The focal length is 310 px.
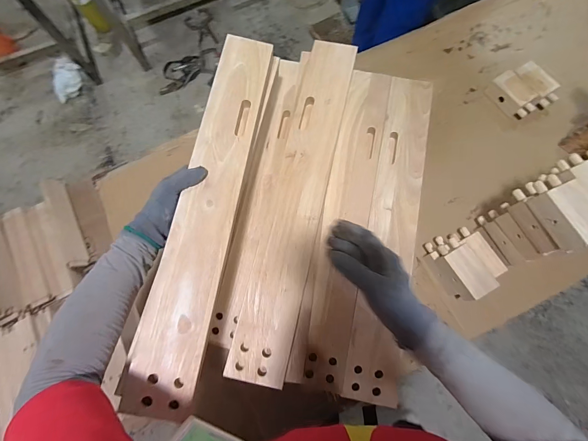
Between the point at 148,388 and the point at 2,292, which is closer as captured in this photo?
the point at 148,388

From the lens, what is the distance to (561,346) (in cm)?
126.2

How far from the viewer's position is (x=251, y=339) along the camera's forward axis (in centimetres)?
42.0

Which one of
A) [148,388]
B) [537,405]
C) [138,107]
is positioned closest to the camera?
[537,405]

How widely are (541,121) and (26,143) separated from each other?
2064 millimetres

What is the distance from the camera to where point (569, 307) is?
1305mm

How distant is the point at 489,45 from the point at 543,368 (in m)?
1.27

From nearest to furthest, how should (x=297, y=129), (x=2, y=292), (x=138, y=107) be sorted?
1. (x=297, y=129)
2. (x=2, y=292)
3. (x=138, y=107)

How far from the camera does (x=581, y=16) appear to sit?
2.407 ft

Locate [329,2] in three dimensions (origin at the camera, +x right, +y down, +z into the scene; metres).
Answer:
(0.210, -1.298, 1.821)

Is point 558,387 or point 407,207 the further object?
point 558,387

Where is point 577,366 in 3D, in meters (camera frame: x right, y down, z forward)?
(1.153, 0.594, 1.242)

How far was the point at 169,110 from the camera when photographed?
63.98 inches

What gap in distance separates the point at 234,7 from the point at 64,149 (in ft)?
4.00

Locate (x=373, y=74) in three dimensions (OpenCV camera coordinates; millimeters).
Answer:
(156, -286, 601)

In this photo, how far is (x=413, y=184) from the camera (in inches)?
20.97

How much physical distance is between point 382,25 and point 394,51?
2.173ft

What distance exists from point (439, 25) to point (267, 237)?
2.307ft

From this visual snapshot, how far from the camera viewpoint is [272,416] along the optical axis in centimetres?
51.4

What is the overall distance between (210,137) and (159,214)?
13.9 centimetres

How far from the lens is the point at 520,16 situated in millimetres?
759

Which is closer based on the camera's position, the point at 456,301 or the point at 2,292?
the point at 456,301

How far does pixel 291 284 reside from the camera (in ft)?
1.44
